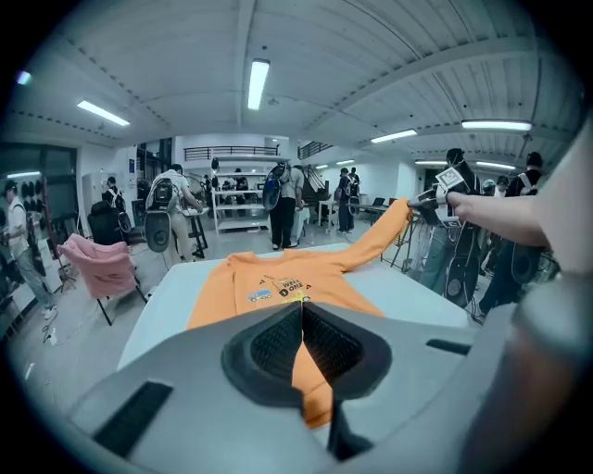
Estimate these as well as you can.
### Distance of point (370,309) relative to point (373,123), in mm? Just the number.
4082

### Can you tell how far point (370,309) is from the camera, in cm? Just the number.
27.7

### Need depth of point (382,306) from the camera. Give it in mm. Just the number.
298

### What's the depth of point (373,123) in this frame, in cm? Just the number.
263.9

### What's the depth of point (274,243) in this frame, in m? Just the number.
2.489

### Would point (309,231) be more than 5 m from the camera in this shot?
No

